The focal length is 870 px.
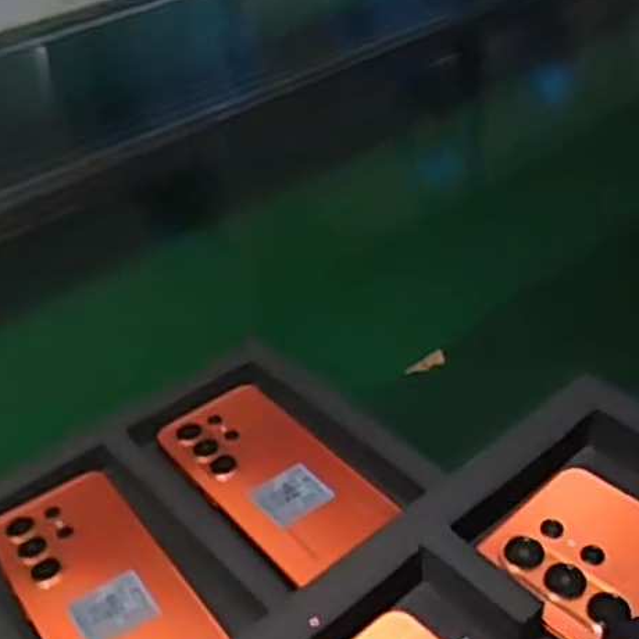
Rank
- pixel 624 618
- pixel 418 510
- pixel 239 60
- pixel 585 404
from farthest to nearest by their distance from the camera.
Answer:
pixel 239 60, pixel 585 404, pixel 418 510, pixel 624 618

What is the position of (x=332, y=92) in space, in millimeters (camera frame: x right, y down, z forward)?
(31, -543, 2138)

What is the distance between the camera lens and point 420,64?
6.634 feet

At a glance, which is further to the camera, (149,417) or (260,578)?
(149,417)

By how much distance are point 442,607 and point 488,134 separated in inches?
73.82

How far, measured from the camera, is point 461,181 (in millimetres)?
2257

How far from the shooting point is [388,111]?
2186 mm

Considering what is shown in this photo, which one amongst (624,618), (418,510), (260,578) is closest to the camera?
(624,618)

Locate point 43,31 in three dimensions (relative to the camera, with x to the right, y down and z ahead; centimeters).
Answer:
(-40.4, -42.0, 130.8)

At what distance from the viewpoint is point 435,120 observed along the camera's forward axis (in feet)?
7.075

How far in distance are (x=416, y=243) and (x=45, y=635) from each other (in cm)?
209.9

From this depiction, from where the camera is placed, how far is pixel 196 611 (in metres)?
0.447

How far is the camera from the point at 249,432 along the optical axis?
55.4 cm

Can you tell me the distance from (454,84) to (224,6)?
599 millimetres

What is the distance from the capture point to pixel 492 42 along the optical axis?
1.915m

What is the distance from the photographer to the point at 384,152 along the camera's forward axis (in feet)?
7.533

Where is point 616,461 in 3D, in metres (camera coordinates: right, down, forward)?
(0.141, 0.068, 0.409)

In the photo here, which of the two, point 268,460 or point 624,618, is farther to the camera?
point 268,460

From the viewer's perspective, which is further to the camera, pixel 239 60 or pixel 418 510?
pixel 239 60

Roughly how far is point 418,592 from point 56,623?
20.8 cm

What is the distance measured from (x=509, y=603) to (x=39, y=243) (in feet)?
5.558

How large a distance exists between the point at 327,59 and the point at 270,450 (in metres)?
1.568

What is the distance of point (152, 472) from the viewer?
527 mm
